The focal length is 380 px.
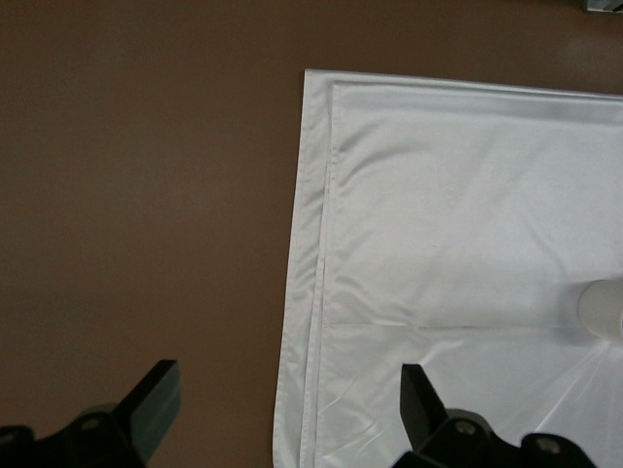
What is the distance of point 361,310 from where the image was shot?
1.848 feet

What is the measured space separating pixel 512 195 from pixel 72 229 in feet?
2.152

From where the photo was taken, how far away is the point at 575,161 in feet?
1.824

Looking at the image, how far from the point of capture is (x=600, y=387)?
1.874 feet

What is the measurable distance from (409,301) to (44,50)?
650mm

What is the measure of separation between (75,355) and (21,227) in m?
0.206

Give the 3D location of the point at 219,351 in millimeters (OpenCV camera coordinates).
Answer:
(-143, 170, 566)

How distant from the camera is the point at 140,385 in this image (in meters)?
0.128

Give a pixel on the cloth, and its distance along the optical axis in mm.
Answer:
(467, 195), 558 mm

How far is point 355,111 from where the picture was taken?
21.65 inches

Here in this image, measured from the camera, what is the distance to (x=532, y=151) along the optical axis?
0.555 metres

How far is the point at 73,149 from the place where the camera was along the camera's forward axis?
552 millimetres

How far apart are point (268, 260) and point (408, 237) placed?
211 mm

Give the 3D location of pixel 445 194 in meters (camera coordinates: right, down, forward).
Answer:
(0.193, -0.065, 0.557)

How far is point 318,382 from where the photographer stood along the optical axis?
1.860 ft
